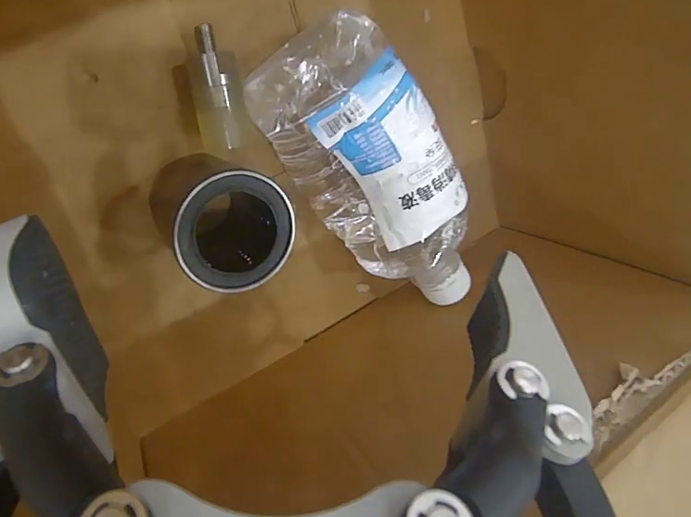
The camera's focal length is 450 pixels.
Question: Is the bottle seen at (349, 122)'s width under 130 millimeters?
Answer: Yep

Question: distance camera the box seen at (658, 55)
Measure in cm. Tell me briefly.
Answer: The depth of the box seen at (658, 55) is 19.0 centimeters.

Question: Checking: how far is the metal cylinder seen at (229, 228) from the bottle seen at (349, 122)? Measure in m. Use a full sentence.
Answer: The distance of the metal cylinder seen at (229, 228) from the bottle seen at (349, 122) is about 0.073 meters.

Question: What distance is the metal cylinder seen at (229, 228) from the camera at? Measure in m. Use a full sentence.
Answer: The depth of the metal cylinder seen at (229, 228) is 0.208 meters.

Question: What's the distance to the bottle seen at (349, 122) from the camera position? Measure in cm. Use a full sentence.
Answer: The camera is separated from the bottle seen at (349, 122) by 19.9 centimeters.

